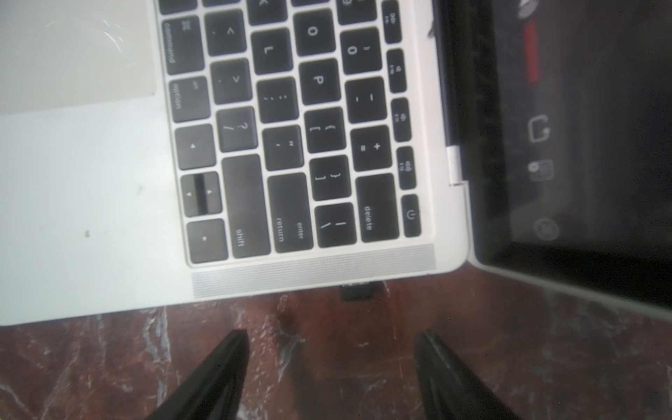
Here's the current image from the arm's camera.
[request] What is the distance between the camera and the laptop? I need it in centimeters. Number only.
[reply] 10.1
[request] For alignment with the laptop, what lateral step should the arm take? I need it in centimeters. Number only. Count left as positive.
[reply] +3.9
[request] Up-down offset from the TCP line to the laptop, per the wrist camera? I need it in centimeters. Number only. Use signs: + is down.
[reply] -6.4
